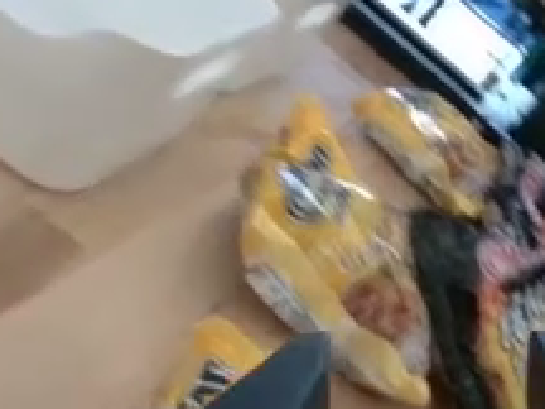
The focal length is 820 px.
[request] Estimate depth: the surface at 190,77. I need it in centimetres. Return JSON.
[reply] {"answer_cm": 34.0}
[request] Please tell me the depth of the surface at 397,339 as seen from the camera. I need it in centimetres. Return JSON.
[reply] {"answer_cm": 35.1}
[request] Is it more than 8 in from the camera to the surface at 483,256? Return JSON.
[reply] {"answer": true}
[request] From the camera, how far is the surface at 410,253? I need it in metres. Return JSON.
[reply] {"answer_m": 0.370}
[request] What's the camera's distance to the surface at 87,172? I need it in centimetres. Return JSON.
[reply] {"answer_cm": 34.4}
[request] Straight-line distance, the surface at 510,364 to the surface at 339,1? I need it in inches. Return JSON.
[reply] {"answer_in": 10.5}
